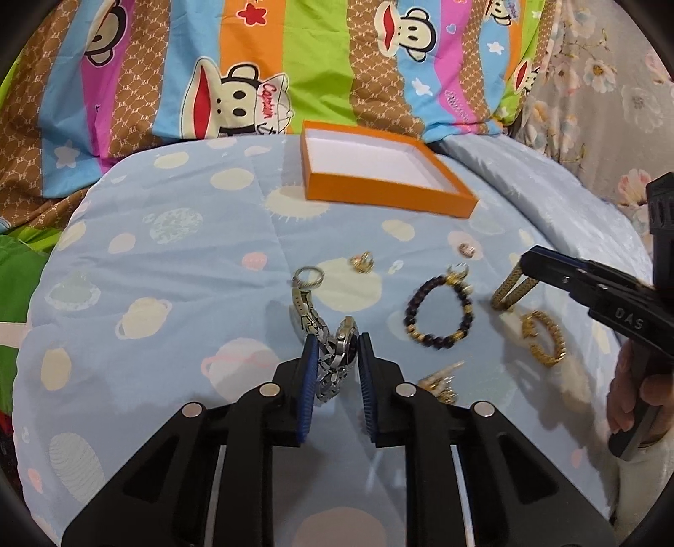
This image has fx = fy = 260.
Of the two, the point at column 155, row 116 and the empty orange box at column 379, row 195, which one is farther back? The point at column 155, row 116
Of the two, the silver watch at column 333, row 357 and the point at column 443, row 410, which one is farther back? The silver watch at column 333, row 357
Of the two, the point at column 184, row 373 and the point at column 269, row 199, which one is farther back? The point at column 269, row 199
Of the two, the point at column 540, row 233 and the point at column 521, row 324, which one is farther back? The point at column 540, row 233
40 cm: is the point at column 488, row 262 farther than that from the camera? No
